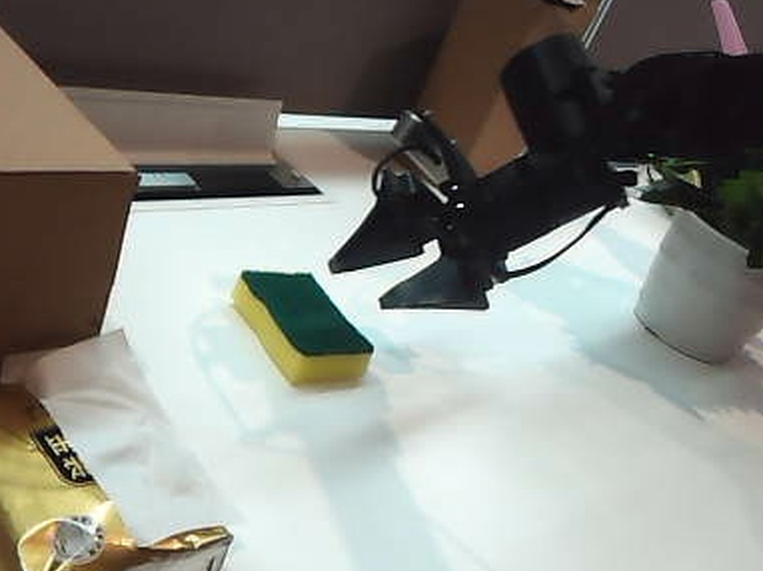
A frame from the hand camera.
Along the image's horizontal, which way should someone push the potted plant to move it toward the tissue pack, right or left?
left
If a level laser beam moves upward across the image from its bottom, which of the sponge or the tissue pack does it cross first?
the tissue pack
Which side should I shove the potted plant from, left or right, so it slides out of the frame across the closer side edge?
left
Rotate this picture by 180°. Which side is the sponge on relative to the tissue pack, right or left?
left
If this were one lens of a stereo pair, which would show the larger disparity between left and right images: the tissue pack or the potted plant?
the tissue pack
